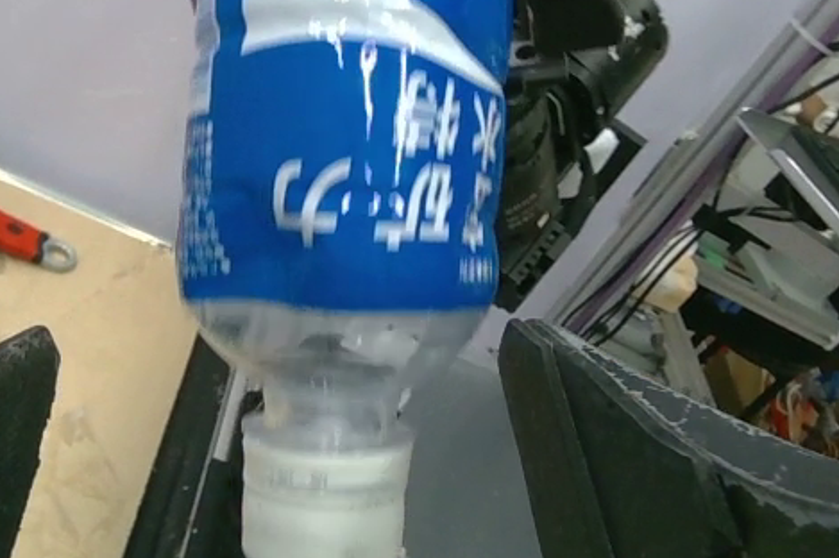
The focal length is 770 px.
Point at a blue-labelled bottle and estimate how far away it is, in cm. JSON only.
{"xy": [338, 256], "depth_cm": 12.1}
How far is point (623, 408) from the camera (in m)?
0.099
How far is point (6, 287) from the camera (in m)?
0.600
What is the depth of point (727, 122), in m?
0.625
